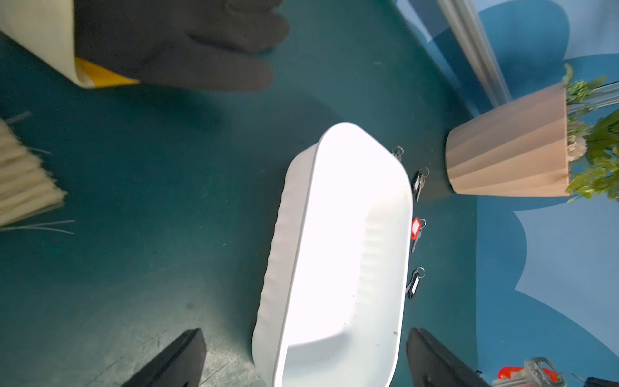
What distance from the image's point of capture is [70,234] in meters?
0.129

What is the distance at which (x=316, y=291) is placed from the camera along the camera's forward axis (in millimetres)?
243

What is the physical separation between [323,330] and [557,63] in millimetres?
676

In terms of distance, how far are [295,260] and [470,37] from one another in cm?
46.7

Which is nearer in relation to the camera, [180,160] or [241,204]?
[180,160]

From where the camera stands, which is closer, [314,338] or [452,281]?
[314,338]

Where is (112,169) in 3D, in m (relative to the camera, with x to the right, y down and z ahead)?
(-0.127, -0.022, 0.142)

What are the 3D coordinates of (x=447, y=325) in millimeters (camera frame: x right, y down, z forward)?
(313, 248, 478)

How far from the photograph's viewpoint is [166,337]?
158mm

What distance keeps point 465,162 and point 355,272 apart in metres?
0.370

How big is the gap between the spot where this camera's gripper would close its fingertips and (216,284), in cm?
11.4

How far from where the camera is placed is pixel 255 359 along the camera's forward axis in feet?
0.597

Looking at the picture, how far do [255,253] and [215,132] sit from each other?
0.347ft

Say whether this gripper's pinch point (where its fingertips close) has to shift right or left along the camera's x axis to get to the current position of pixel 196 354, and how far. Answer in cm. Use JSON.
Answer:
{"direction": "left", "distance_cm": 4.3}

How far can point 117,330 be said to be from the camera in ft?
0.466

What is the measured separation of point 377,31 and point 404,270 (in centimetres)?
32.5

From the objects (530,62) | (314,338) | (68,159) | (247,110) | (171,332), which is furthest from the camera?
(530,62)

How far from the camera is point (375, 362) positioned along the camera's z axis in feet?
0.781

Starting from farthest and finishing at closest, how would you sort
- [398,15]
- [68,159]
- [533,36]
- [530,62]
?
[530,62] → [533,36] → [398,15] → [68,159]

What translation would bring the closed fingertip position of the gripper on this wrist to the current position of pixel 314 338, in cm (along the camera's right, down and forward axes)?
(0.9, 8.7, 14.5)

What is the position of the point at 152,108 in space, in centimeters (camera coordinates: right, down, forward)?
(-11.0, -6.5, 15.5)

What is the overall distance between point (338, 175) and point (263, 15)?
16.1 cm

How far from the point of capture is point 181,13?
15.0cm

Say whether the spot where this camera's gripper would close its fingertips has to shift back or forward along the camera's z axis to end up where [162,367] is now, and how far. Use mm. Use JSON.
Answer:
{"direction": "back", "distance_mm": 26}

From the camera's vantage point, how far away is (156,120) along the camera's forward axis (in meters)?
0.156

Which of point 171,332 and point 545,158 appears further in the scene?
point 545,158

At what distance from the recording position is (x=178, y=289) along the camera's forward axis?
164mm
